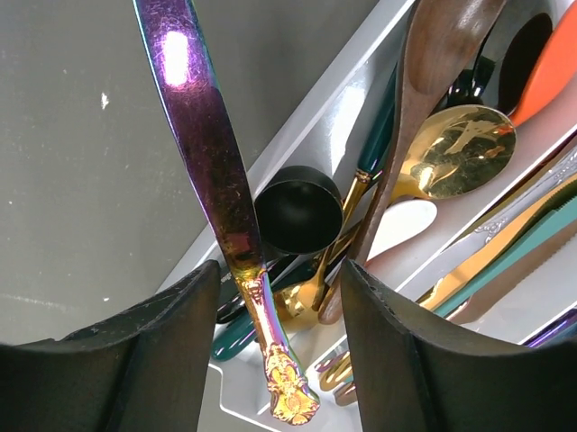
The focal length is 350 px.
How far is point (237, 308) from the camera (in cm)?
18.8
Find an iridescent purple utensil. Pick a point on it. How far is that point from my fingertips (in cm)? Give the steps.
Where the fingertips would meet: pixel (279, 267), depth ≈ 14.9 cm
Iridescent purple utensil: pixel (178, 58), depth ≈ 9.3 cm
Ahead = object depth − fingertip depth = 9.3 − 14.9 = -5.6 cm
Right of the fingertips ≈ -2.5 cm
Down from the fingertips ≈ -6.3 cm
Total distance = √(ahead² + right² + down²) = √((-5.6)² + (-2.5)² + (-6.3)²) = 8.8 cm
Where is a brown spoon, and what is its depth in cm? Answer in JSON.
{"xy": [447, 31], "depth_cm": 11.8}
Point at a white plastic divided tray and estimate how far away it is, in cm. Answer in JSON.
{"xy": [323, 134], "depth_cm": 15.4}
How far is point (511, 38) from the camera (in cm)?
13.6
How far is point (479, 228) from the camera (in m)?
0.171
